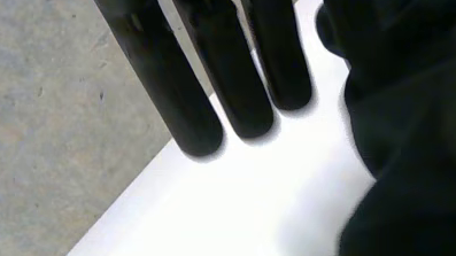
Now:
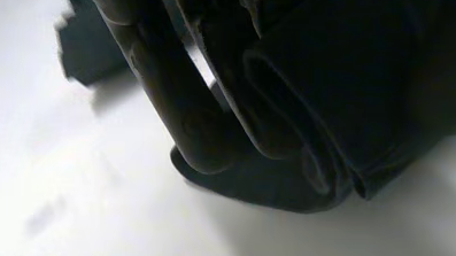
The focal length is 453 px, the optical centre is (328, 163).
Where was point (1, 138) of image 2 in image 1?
out of view
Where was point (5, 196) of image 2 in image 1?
out of view
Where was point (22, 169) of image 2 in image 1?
out of view
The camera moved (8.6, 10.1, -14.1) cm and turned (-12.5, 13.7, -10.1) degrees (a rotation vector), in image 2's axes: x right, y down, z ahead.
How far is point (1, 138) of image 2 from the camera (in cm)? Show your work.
Match in image 1: out of view, so can't triangulate
Depth ≈ 34.3 cm
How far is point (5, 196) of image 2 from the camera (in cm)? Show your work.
Match in image 1: out of view, so can't triangulate
Depth ≈ 29.1 cm
